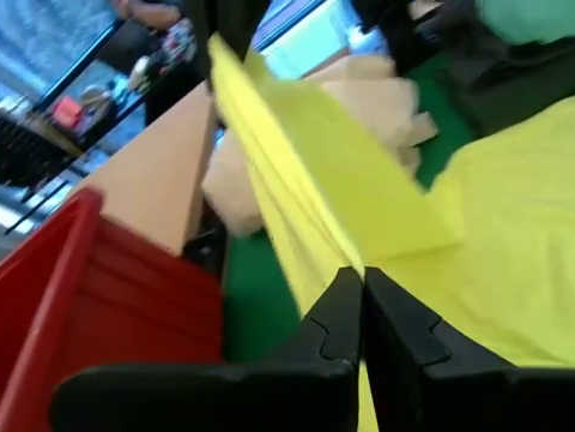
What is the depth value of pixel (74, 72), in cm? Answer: 319.6 cm
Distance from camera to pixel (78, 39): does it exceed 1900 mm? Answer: Yes
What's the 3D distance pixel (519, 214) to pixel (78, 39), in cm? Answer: 355.4 cm
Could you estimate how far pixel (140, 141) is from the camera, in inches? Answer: 44.5 in
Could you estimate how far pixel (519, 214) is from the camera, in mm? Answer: 342 mm
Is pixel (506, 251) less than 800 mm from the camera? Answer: Yes
